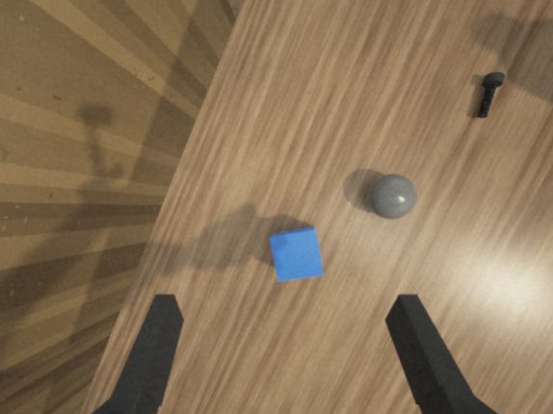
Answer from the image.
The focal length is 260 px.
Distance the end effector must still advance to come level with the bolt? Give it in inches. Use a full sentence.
Moving straight along its axis, the tool tip reaches the level of the bolt after 7.1 in.
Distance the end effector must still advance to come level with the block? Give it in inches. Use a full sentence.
Moving straight along its axis, the tool tip reaches the level of the block after 3.6 in.
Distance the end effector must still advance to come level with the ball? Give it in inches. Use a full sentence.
Moving straight along its axis, the tool tip reaches the level of the ball after 4.4 in.
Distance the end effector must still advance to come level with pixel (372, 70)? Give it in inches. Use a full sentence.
Moving straight along its axis, the tool tip reaches the level of pixel (372, 70) after 8.9 in.
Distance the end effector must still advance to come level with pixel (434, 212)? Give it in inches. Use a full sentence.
Moving straight along its axis, the tool tip reaches the level of pixel (434, 212) after 5.0 in.
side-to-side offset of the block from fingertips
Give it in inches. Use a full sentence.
Seen from the wrist camera, the block is offset from the fingertips by 0.7 in right.
